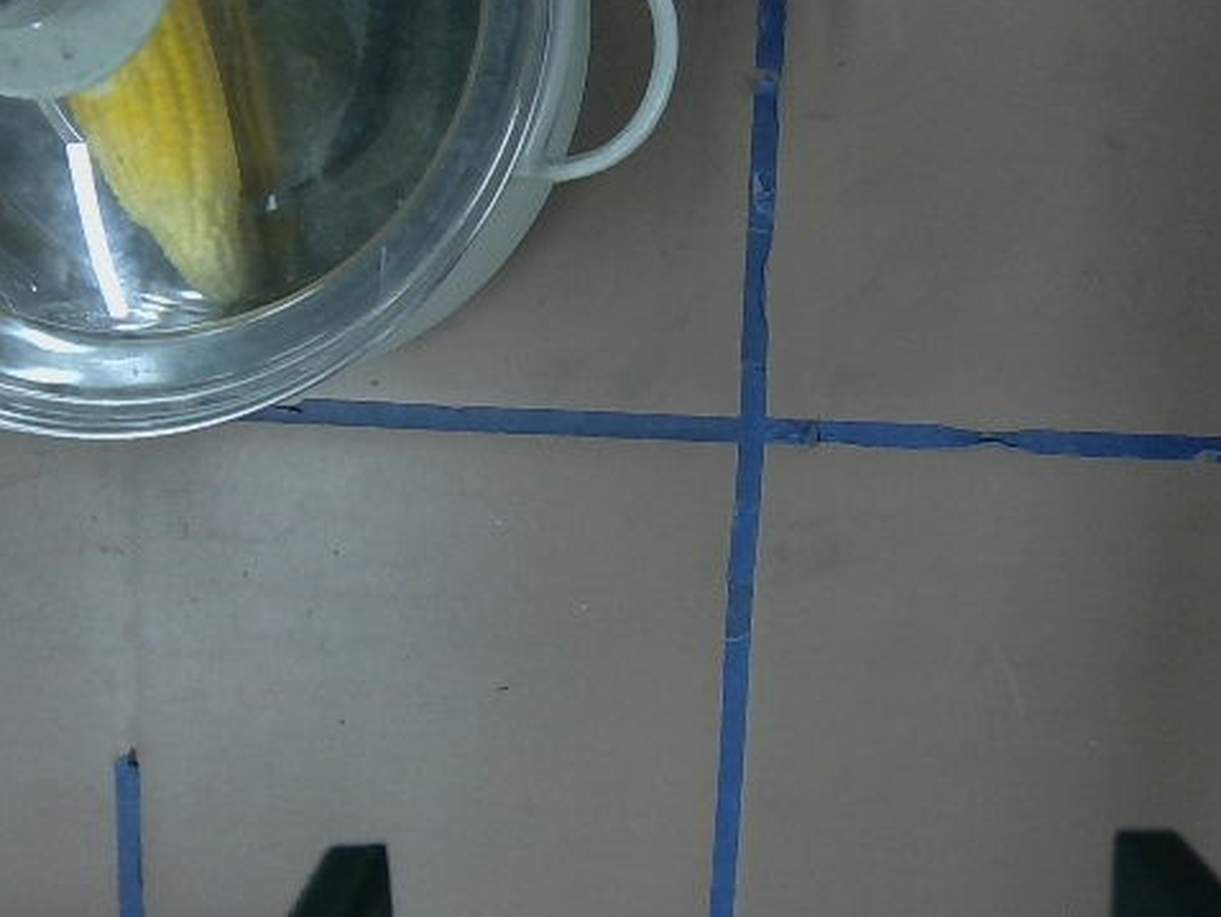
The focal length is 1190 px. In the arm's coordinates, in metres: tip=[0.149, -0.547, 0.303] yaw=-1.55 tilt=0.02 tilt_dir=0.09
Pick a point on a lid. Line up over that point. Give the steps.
Lid: at (343, 100)
Spot straight below the gripper: (690, 506)
Offset right in the image ≈ -0.116 m
Offset up in the image ≈ 0.150 m
Image right, in the arm's axes = (cos(yaw), sin(yaw)) = (cos(-1.55), sin(-1.55)) = (0.021, -1.000)
Image up, in the arm's axes = (-sin(yaw), cos(yaw)) = (1.000, 0.021)
Move = offset right × image right + offset up × image up = -0.116 × (0.021, -1.000) + 0.150 × (1.000, 0.021) = (0.148, 0.119) m
New position = tip + move = (0.149, -0.547) + (0.148, 0.119) = (0.297, -0.428) m
Length of the move = √(0.148² + 0.119²) = 0.190 m
Lined up before the move (within 0.02 m)? 0.190 ≥ 0.02, so no
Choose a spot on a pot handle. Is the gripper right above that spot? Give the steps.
Pot handle: at (616, 42)
Spot straight below the gripper: (690, 506)
Offset right in the image ≈ -0.023 m
Offset up in the image ≈ 0.176 m
Image right, in the arm's axes = (cos(yaw), sin(yaw)) = (cos(-1.55), sin(-1.55)) = (0.021, -1.000)
Image up, in the arm's axes = (-sin(yaw), cos(yaw)) = (1.000, 0.021)
Move = offset right × image right + offset up × image up = -0.023 × (0.021, -1.000) + 0.176 × (1.000, 0.021) = (0.176, 0.027) m
New position = tip + move = (0.149, -0.547) + (0.176, 0.027) = (0.325, -0.520) m
Length of the move = √(0.176² + 0.027²) = 0.178 m
Lined up (within 0.02 m)? 0.178 ≥ 0.02, so no
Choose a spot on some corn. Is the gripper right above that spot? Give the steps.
Corn: at (180, 157)
Spot straight below the gripper: (690, 506)
Offset right in the image ≈ -0.150 m
Offset up in the image ≈ 0.125 m
Image right, in the arm's axes = (cos(yaw), sin(yaw)) = (cos(-1.55), sin(-1.55)) = (0.021, -1.000)
Image up, in the arm's axes = (-sin(yaw), cos(yaw)) = (1.000, 0.021)
Move = offset right × image right + offset up × image up = -0.150 × (0.021, -1.000) + 0.125 × (1.000, 0.021) = (0.122, 0.153) m
New position = tip + move = (0.149, -0.547) + (0.122, 0.153) = (0.271, -0.394) m
Length of the move = √(0.122² + 0.153²) = 0.196 m
Lined up (within 0.02 m)? 0.196 ≥ 0.02, so no
